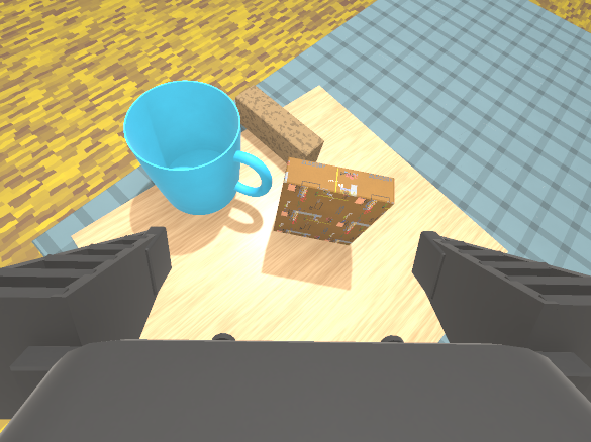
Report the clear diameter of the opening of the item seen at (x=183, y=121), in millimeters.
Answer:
approx. 88 mm
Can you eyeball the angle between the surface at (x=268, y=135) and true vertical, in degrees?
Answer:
approx. 0°
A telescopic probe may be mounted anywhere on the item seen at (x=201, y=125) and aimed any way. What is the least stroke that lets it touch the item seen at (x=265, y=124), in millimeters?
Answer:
approx. 42 mm
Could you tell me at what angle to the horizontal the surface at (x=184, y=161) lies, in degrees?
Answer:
approx. 1°
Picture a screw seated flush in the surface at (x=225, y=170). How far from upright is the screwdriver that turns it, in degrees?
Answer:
approx. 89°
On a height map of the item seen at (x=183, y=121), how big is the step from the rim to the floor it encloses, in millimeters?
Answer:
approx. 96 mm
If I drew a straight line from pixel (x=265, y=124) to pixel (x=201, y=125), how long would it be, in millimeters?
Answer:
approx. 68 mm
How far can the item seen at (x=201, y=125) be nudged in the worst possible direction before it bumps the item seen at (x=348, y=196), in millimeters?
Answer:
approx. 10 mm
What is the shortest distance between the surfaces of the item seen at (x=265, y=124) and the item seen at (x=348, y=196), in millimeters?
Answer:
approx. 51 mm
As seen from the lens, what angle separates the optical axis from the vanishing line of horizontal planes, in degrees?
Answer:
approx. 67°
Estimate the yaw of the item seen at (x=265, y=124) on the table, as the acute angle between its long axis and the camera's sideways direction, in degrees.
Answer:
approx. 42°
